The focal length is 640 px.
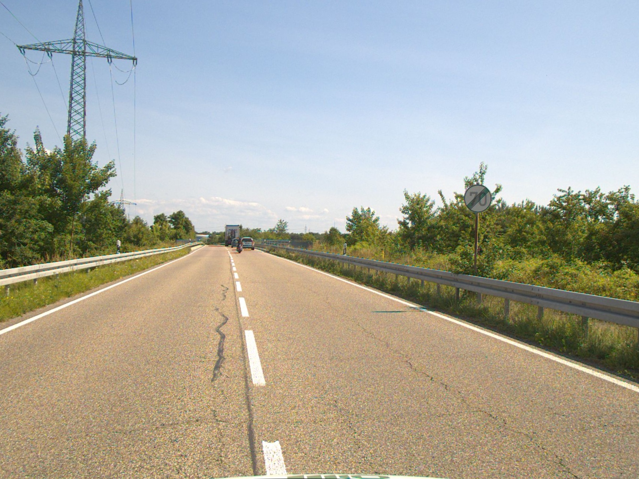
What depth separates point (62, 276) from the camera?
17.5 meters

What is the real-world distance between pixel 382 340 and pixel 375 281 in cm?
1100

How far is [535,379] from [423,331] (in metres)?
3.71

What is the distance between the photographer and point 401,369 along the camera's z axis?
7.67 m

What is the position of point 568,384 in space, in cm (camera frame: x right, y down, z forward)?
(266, 147, 695)

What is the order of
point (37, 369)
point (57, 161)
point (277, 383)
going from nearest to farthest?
point (277, 383) < point (37, 369) < point (57, 161)

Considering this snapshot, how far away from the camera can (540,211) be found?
26.4 metres

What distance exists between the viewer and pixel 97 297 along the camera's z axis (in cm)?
1602

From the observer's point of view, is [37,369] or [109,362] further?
[109,362]

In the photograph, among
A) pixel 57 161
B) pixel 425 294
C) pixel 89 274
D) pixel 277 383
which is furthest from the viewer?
pixel 57 161

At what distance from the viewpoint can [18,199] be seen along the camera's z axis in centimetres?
2903

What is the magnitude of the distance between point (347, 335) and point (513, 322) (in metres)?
3.01

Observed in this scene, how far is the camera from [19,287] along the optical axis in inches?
563

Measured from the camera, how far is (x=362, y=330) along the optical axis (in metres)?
10.8

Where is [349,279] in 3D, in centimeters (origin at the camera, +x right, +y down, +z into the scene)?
(112, 140, 2388)

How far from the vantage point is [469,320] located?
477 inches

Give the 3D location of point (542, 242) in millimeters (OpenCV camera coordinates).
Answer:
(8728, 106, 25463)

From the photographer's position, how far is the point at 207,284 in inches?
838

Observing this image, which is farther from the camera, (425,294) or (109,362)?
(425,294)

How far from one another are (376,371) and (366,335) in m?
2.91

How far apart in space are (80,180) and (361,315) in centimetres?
3164

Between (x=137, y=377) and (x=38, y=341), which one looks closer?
(x=137, y=377)

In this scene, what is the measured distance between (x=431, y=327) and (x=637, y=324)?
12.1 feet
